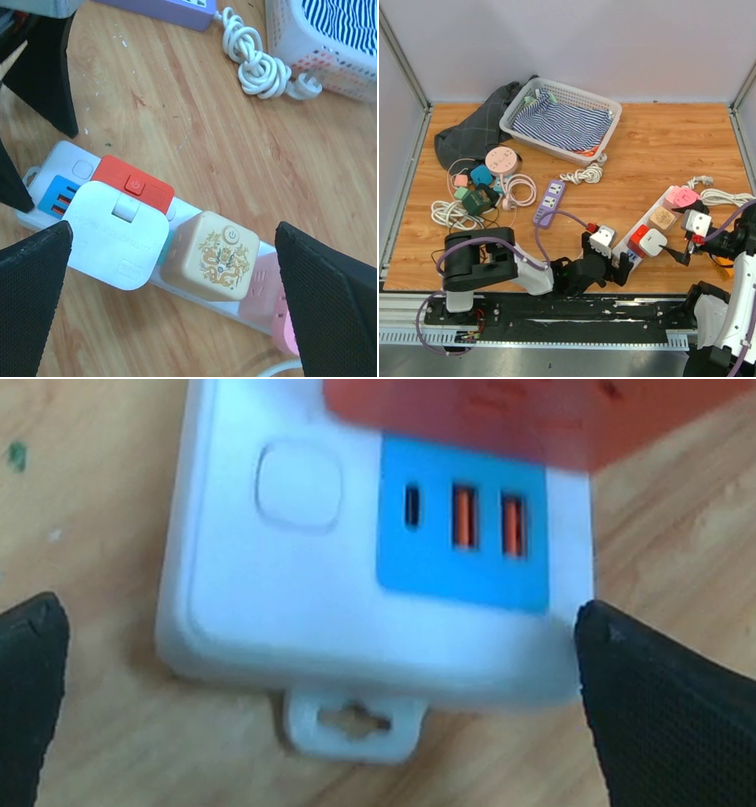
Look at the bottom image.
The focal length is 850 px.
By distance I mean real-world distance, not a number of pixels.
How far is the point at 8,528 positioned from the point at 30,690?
0.120 feet

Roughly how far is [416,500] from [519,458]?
2.2 cm

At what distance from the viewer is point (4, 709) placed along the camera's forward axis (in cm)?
12.4

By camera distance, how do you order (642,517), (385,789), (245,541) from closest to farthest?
(245,541) < (385,789) < (642,517)

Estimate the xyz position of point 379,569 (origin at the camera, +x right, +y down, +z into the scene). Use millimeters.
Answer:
(0, -4, 146)

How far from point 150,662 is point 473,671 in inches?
2.35

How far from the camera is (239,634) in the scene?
0.444 feet

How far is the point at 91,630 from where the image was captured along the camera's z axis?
0.156 metres

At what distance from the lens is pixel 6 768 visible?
0.410 ft

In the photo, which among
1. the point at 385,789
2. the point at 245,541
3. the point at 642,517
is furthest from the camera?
the point at 642,517

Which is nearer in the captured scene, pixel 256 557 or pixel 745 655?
pixel 256 557

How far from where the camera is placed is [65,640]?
15.3cm

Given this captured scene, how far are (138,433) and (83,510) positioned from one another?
20 millimetres

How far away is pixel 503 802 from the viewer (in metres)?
0.179

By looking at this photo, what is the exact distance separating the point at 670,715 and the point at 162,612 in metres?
0.079

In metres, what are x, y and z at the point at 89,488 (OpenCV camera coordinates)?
(-0.056, -0.020, 0.161)

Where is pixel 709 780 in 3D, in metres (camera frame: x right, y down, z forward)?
(0.039, 0.022, 0.104)

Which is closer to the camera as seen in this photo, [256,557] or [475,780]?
[256,557]

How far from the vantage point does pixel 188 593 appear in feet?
0.441

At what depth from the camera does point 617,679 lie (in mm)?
135

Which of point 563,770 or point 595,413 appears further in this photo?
point 563,770

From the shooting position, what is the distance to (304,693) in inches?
6.25
